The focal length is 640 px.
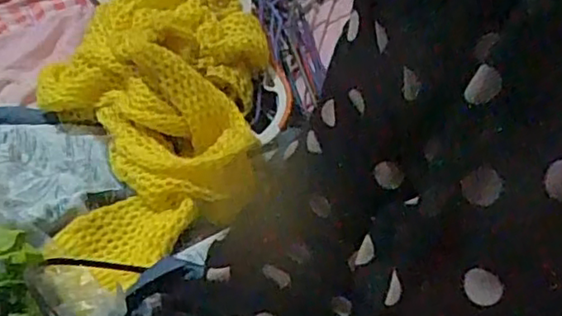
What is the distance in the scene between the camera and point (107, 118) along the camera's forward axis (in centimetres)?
58.8

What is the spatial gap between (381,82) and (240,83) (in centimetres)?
39.0

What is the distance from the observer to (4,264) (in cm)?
43.6

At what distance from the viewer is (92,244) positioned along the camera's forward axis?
1.641ft

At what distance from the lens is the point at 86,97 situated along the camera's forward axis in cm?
59.6

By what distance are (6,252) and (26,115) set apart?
8.85 inches

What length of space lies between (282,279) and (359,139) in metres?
0.074

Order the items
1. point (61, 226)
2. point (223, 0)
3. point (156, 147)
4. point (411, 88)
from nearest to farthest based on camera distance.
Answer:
point (411, 88)
point (61, 226)
point (156, 147)
point (223, 0)

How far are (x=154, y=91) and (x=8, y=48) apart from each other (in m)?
0.293

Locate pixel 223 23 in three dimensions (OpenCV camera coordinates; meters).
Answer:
(-0.059, -0.139, 0.650)

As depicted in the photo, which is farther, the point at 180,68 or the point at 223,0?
the point at 223,0

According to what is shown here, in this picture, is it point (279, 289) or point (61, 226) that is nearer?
point (279, 289)

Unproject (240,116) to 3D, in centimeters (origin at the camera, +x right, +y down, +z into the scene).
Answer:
(-3.8, -3.9, 59.3)

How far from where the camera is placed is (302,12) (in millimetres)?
766

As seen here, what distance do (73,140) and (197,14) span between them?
0.179m

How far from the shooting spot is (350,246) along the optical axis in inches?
11.42

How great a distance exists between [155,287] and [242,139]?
0.449 ft

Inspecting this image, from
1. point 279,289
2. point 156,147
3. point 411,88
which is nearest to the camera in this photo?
point 411,88

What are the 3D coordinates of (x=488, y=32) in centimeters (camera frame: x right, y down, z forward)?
(6.6, -4.0, 20.7)

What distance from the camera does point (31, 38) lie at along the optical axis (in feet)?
2.560

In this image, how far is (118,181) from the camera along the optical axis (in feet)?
1.823

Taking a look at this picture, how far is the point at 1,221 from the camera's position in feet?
1.599

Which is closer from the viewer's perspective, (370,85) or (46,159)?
(370,85)
